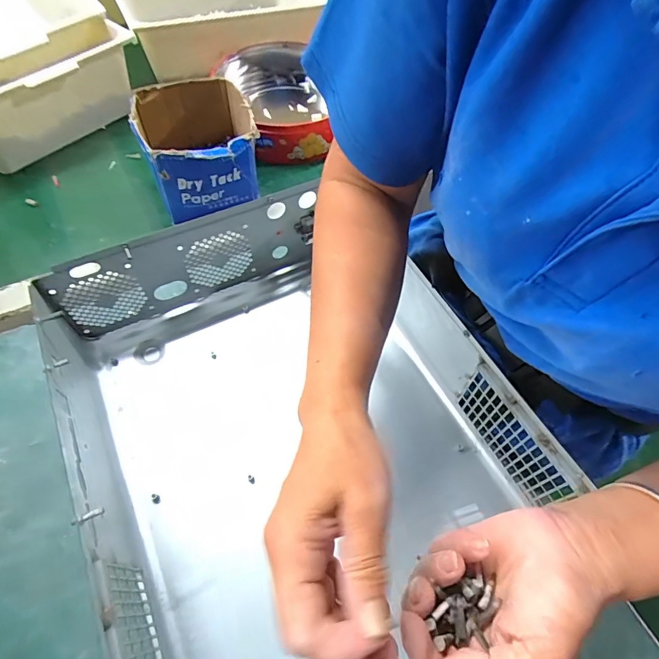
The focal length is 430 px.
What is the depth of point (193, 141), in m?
0.53
